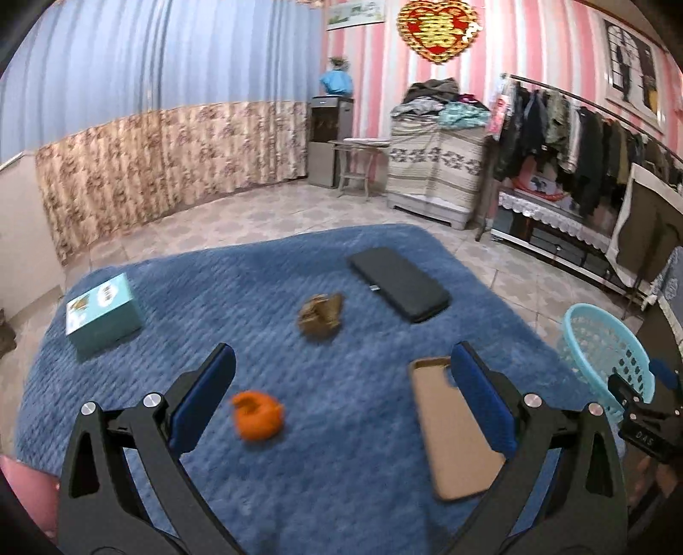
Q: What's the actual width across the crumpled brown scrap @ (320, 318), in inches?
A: 1.8 in, roughly.
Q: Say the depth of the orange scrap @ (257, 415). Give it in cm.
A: About 17.3 cm.
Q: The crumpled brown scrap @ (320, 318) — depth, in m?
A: 0.277 m, roughly.
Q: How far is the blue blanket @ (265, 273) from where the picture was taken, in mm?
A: Roughly 375 mm from the viewpoint.
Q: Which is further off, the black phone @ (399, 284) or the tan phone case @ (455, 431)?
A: Farther: the black phone
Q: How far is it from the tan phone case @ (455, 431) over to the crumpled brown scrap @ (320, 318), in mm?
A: I get 179 mm.
